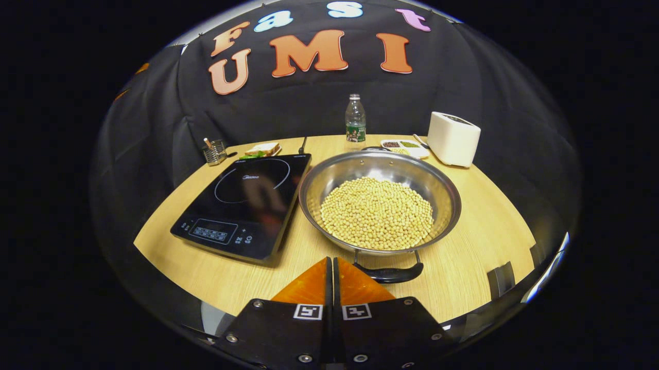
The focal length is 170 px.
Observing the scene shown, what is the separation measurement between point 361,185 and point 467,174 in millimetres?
367

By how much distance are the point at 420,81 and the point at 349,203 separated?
31.61 inches

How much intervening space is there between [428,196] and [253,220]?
30.9cm

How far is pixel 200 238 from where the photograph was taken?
19.0cm

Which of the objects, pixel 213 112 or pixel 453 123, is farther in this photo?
pixel 213 112

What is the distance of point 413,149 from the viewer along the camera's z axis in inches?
20.16

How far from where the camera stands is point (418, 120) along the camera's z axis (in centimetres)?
70.5

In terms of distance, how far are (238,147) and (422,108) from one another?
99.3 centimetres

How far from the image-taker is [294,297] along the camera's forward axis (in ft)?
0.263

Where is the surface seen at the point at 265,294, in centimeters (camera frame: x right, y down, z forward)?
(-8.4, 15.9, 16.1)

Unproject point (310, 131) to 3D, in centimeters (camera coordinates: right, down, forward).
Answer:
(-9.8, -33.1, 78.9)

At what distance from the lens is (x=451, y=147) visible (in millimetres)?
381

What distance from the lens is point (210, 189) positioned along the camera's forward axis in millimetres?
312

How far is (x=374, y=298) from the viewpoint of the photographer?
0.079m

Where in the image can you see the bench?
[479, 241]

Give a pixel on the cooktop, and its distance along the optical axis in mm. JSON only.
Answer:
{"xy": [244, 205], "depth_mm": 257}

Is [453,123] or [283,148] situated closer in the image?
[453,123]

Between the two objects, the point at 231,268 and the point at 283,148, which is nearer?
the point at 231,268

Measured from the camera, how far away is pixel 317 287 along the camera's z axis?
9.4cm
